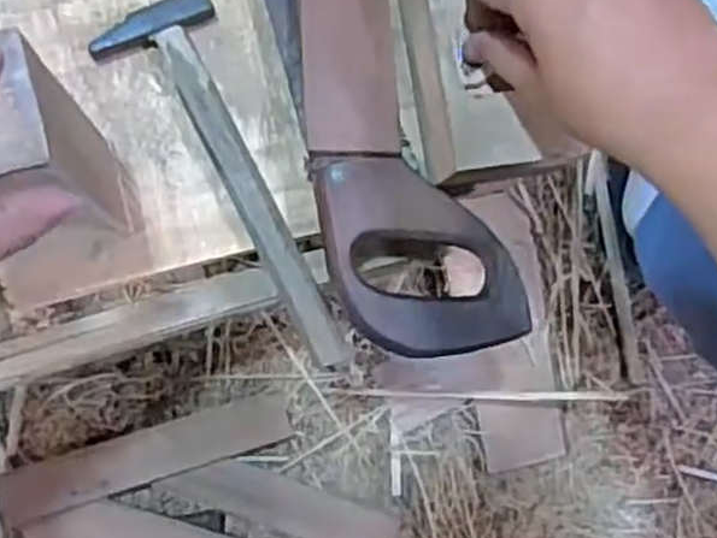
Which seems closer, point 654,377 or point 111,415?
point 111,415

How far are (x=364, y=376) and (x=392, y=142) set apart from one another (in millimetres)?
301

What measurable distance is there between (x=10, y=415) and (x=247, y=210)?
0.36 metres

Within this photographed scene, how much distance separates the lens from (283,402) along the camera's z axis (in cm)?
73.4

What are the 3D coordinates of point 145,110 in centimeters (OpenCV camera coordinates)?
(-11.8, -8.8, 48.9)

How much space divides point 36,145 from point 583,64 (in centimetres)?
22.0

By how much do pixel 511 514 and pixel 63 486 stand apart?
36.3 centimetres

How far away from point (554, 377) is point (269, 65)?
40.7 centimetres

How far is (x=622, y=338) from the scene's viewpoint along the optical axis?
2.661 ft

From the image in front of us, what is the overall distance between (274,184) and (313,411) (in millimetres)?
289

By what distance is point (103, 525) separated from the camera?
0.70m

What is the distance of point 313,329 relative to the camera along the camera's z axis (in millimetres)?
479

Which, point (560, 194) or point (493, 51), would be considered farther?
point (560, 194)

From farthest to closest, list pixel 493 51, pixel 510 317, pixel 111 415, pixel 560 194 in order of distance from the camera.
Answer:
pixel 560 194 → pixel 111 415 → pixel 510 317 → pixel 493 51

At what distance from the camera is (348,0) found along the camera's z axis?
48.7cm

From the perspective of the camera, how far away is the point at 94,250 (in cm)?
47.7

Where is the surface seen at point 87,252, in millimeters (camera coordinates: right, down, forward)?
(-144, -9, 476)

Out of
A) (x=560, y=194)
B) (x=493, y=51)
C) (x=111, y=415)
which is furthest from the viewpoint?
(x=560, y=194)

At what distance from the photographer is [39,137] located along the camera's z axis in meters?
0.31

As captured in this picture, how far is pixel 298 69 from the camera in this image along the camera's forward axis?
483 mm

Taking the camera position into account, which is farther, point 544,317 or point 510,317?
point 544,317

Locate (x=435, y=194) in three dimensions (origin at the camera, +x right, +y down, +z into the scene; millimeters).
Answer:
(42, -41, 491)

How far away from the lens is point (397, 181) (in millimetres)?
485
